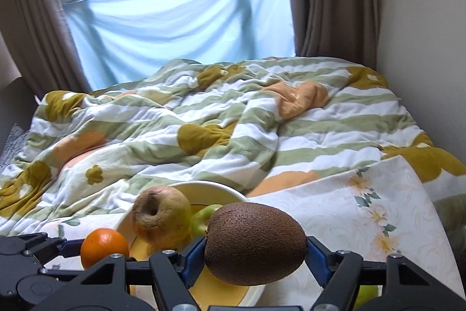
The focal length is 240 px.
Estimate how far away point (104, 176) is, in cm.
63.2
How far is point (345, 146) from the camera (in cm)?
59.8
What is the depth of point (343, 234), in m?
0.266
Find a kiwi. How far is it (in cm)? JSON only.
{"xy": [255, 243], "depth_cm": 11.3}
